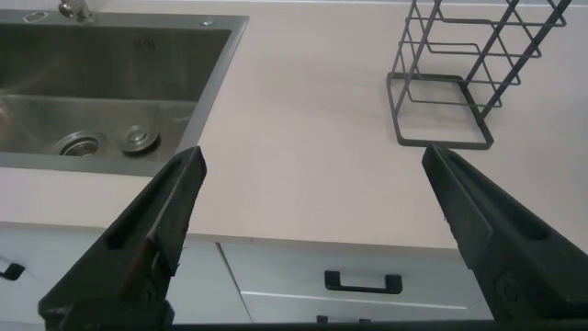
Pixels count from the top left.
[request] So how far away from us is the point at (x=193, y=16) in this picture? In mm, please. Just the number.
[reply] 601
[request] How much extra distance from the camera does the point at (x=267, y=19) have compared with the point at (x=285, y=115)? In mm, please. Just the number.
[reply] 174
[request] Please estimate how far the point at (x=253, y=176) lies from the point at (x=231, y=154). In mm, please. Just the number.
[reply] 46
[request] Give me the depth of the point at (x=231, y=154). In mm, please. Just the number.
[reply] 385
